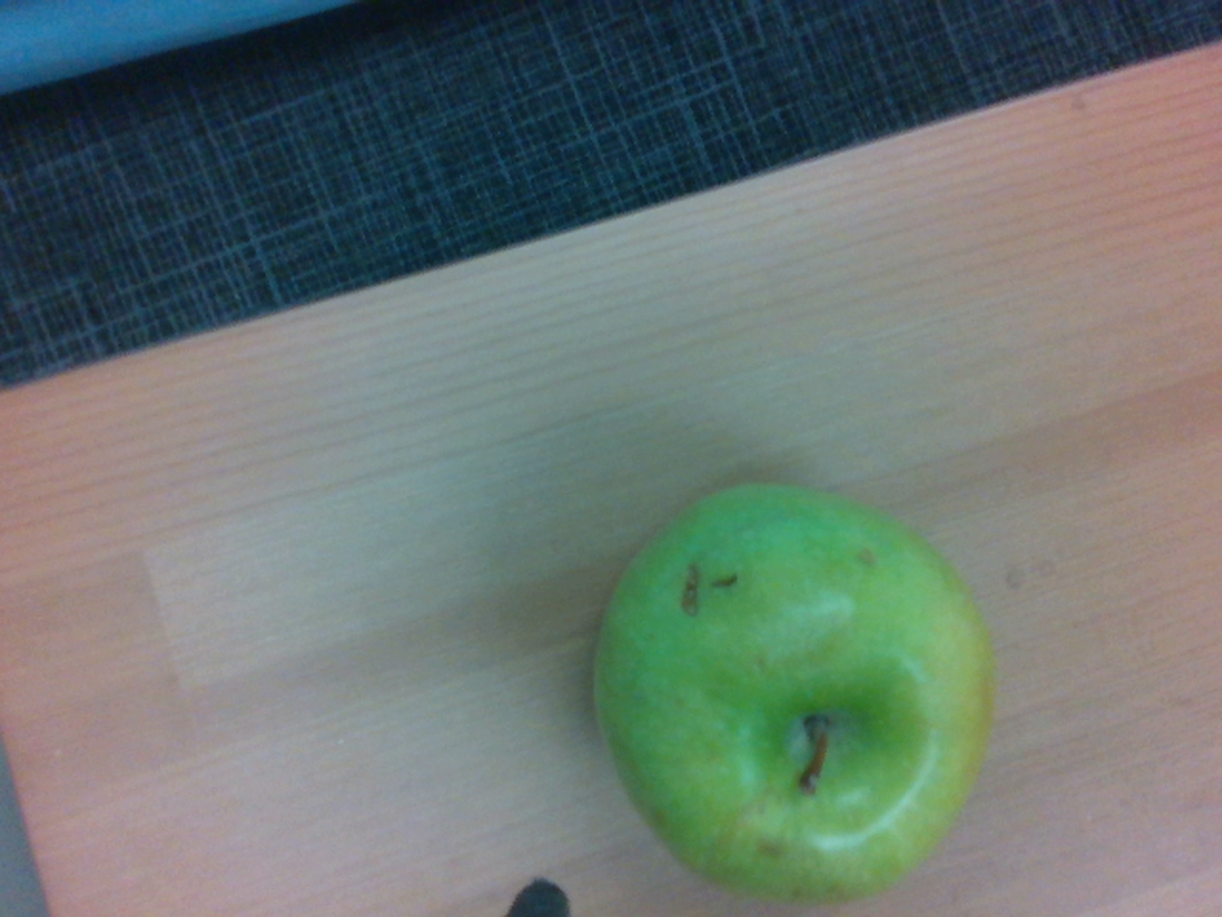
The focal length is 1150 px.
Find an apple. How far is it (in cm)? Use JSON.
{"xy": [793, 688], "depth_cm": 17.2}
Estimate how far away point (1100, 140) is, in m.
0.221
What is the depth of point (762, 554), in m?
0.177
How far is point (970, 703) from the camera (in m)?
0.178
